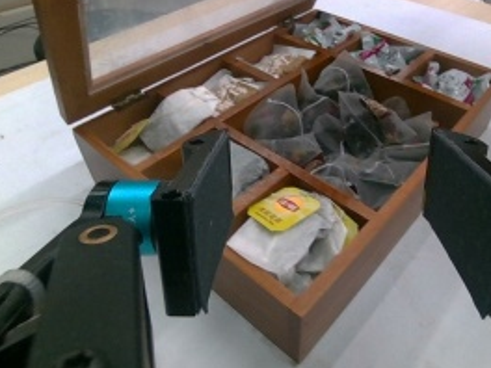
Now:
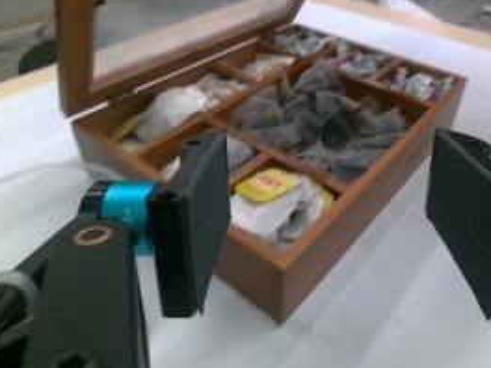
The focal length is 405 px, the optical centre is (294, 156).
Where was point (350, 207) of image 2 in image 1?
[378, 236]
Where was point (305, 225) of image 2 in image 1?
[327, 259]
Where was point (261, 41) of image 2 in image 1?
[278, 31]
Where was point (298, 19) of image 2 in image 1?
[319, 4]
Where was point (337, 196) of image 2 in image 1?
[363, 223]
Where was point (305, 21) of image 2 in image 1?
[327, 5]
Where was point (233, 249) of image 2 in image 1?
[248, 288]
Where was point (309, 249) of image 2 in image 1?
[330, 290]
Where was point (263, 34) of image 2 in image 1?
[280, 22]
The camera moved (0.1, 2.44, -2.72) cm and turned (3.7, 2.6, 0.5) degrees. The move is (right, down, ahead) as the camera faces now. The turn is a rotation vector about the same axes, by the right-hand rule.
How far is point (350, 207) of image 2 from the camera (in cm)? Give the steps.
Match in image 1: (378, 236)
Lens distortion: small
With the camera's turn undone = (378, 236) rotated by (-3.7, -2.6, -0.5) degrees = (361, 262)
Disparity in y = 262 - 207 = 55 px
Pixels from centre = 262 - 156 = 106 px
Depth = (focal length × move down - pixels from centre × move ahead) / disparity = (405 × 2.44 - 106 × (-2.72)) / 55 = (988.2 - (-288.32)) / 55 = 1276.52 / 55 = 23.2 cm
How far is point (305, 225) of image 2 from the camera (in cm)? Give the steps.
Match in image 1: (327, 259)
Lens distortion: small
With the camera's turn undone = (327, 259) rotated by (-3.7, -2.6, -0.5) degrees = (310, 287)
Disparity in y = 287 - 225 = 62 px
Pixels from centre = 287 - 156 = 131 px
Depth = (focal length × move down - pixels from centre × move ahead) / disparity = (405 × 2.44 - 131 × (-2.72)) / 62 = (988.2 - (-356.32)) / 62 = 1344.52 / 62 = 21.7 cm
